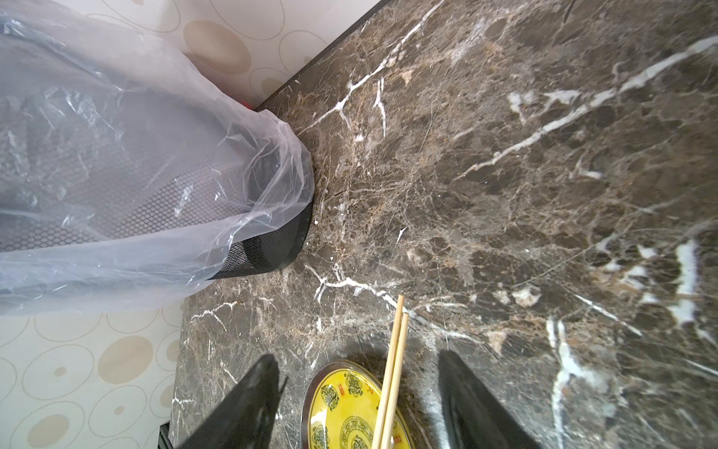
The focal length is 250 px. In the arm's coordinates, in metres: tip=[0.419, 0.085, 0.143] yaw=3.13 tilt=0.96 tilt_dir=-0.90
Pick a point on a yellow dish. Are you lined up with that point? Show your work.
Yellow dish: pixel (342, 396)
Spot straight below the gripper: (476, 327)
Error right in the picture ≈ -0.141 m
Error up in the picture ≈ -0.079 m
Picture right, in the arm's axes = (cos(yaw), sin(yaw)) = (cos(3.13), sin(3.13)) = (-1.000, 0.012)
Picture up, in the arm's axes = (-sin(yaw), cos(yaw)) = (-0.012, -1.000)
Move = error right · picture right + error up · picture up = -0.141 · (-1.000, 0.012) + (-0.079) · (-0.012, -1.000) = (0.142, 0.077) m
New position = tip + move = (0.419, 0.085) + (0.142, 0.077) = (0.561, 0.162) m
Length of the move = √(0.142² + 0.077²) = 0.162 m
Lined up (within 0.02 m)? 0.162 ≥ 0.02, so no
